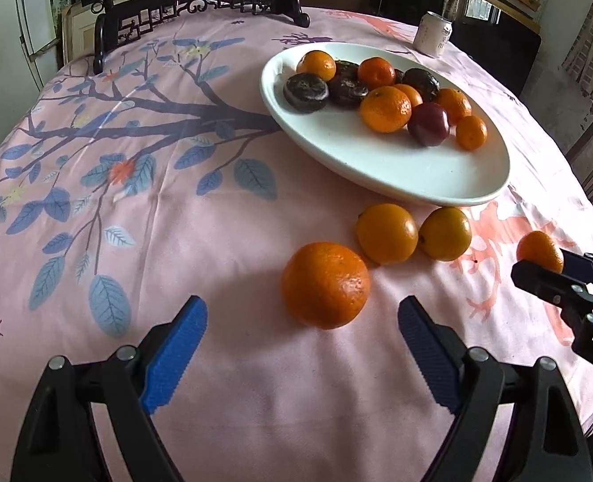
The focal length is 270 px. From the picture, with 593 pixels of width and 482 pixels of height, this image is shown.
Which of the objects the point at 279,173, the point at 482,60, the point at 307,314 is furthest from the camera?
the point at 482,60

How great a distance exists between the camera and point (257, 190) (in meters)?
0.181

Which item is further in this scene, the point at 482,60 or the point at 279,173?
the point at 482,60

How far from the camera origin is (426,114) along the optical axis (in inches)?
7.63

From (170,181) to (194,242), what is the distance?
5.6cm

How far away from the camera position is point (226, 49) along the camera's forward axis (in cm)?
29.1

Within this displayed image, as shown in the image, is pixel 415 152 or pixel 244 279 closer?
pixel 244 279

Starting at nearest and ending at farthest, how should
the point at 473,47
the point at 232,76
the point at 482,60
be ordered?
the point at 232,76, the point at 482,60, the point at 473,47

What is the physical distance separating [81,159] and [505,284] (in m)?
0.379

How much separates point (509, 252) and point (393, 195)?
131 millimetres

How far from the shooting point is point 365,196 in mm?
187

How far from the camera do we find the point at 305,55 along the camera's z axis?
0.218m

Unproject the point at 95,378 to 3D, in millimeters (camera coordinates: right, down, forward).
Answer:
(-66, 47, 64)

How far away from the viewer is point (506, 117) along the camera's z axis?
11.95 inches

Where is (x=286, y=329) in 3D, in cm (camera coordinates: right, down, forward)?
(-0.6, 4.7, 14.0)

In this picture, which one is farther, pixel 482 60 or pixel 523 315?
pixel 482 60

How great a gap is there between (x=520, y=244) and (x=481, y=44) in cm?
204.9

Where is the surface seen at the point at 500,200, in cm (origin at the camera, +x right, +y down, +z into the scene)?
(19.7, -3.6, 20.8)

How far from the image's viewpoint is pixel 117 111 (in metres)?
0.222

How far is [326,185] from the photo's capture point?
7.42 inches

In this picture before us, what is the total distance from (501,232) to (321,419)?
0.207 meters

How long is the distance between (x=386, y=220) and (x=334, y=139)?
9.7 cm

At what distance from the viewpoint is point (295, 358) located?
13.2 cm
